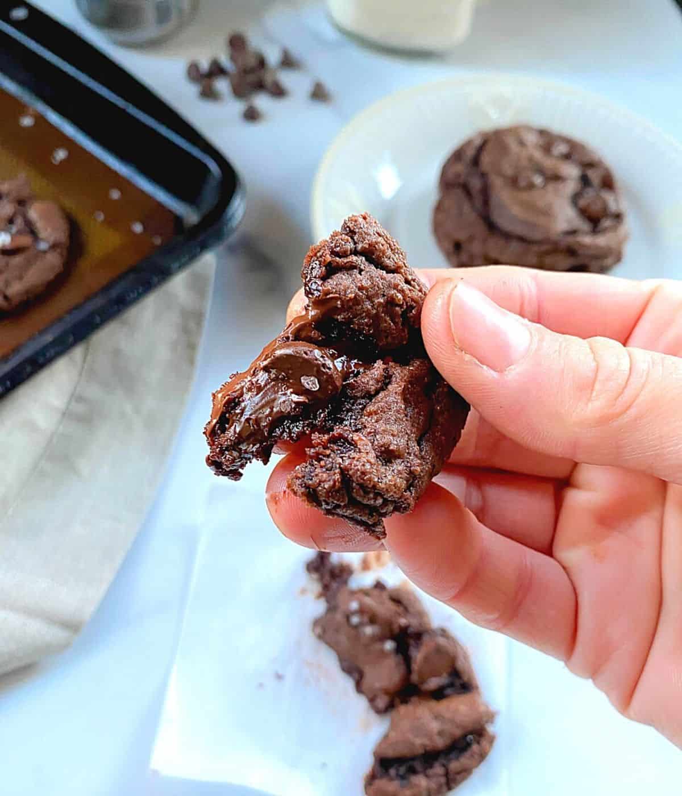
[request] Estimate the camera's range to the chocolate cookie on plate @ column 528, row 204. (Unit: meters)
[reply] 0.467m
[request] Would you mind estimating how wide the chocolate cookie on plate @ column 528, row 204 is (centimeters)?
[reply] 7.5cm
